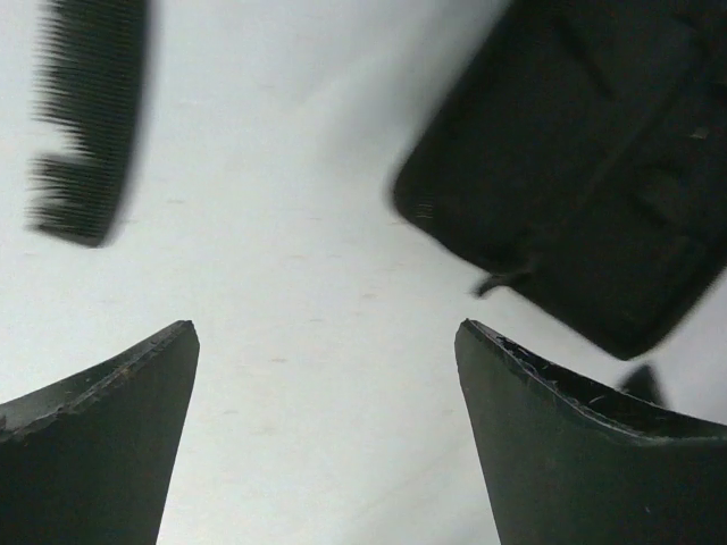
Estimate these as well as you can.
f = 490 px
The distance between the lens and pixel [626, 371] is 333 millimeters.
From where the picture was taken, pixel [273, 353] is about 245 millimeters away.
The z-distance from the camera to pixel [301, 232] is 226 millimeters.
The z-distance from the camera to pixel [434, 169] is 206 millimeters.
